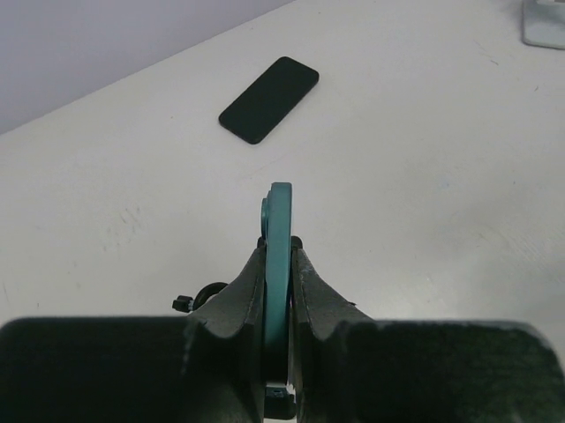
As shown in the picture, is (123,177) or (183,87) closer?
(123,177)

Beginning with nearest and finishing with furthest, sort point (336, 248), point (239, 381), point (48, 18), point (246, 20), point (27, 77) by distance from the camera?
point (239, 381) → point (336, 248) → point (48, 18) → point (27, 77) → point (246, 20)

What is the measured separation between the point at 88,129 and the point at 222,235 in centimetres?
25.9

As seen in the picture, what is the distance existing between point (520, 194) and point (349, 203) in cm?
19.8

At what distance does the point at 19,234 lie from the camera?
41.0cm

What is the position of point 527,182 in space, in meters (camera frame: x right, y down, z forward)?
(0.285, -0.040, 0.403)

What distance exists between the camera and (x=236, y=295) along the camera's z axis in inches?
3.66

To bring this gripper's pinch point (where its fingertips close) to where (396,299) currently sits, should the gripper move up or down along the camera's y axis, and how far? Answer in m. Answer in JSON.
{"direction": "down", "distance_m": 0.067}

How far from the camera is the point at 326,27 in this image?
53.6 cm

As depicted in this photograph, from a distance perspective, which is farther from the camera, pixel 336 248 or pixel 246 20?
pixel 246 20

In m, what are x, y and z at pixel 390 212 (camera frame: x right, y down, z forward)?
(0.121, -0.005, 0.396)

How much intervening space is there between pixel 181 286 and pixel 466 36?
1.755ft

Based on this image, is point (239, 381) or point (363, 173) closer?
point (239, 381)

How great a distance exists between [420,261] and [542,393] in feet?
1.190

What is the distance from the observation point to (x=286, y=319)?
10.0 cm

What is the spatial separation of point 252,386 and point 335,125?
16.73 inches

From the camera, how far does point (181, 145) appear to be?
1.484 ft

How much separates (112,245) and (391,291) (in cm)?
31.5

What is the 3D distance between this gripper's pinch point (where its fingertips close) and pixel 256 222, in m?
0.252

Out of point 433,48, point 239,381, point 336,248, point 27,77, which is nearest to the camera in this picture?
point 239,381

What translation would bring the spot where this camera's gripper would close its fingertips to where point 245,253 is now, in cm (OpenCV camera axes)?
(-4.1, 2.3, 23.5)

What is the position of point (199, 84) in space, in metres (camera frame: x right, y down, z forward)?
(-0.122, -0.192, 0.499)

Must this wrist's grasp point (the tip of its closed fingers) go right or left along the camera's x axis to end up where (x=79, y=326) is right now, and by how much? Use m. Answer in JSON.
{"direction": "left", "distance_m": 0.019}

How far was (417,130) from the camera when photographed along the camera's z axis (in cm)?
44.3

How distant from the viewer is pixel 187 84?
50.0 cm

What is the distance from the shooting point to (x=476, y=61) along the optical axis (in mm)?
490

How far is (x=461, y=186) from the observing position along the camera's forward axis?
1.332ft
